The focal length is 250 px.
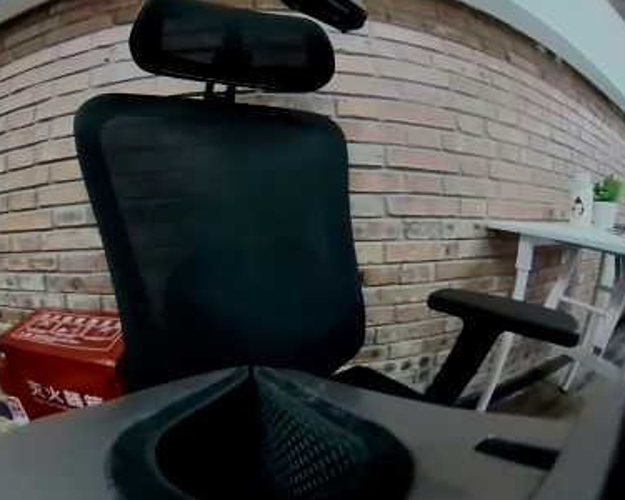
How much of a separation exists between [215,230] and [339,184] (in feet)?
0.955

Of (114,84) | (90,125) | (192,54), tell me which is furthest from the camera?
(114,84)

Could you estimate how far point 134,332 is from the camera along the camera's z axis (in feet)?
0.938

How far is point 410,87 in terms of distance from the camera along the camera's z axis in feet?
2.138

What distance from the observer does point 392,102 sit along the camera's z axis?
64.6cm

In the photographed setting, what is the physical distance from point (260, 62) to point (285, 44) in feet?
0.198

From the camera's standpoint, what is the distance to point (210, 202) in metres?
0.385

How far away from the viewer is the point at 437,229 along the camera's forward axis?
741 millimetres

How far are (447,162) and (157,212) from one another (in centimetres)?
77.3

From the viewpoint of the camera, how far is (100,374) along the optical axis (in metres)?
0.349

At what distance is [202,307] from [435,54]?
939mm

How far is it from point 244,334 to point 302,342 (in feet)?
0.389

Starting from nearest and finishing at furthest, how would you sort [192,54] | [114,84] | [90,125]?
[90,125] < [192,54] < [114,84]

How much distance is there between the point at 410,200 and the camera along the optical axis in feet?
2.304

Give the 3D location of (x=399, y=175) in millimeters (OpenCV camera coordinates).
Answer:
(242, -200, 682)

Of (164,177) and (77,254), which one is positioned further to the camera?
(77,254)

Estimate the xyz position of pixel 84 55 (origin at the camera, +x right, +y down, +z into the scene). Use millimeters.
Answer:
(-613, -577, 407)

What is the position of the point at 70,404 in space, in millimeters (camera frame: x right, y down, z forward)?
(-522, 370, 345)

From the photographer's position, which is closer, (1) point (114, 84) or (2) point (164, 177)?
(2) point (164, 177)

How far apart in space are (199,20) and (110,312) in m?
0.700

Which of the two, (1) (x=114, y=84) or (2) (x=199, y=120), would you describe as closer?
(2) (x=199, y=120)

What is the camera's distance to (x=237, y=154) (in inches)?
16.51

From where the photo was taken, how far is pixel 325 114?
60.7cm
